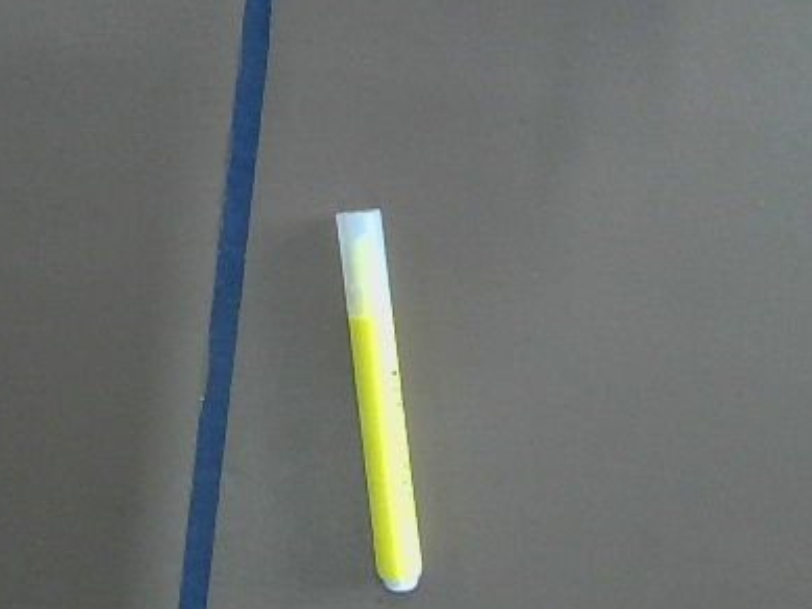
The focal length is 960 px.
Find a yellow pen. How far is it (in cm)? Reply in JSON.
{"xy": [399, 564], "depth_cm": 33.7}
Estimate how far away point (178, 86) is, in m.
0.34
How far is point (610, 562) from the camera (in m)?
0.34
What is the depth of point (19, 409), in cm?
34.3
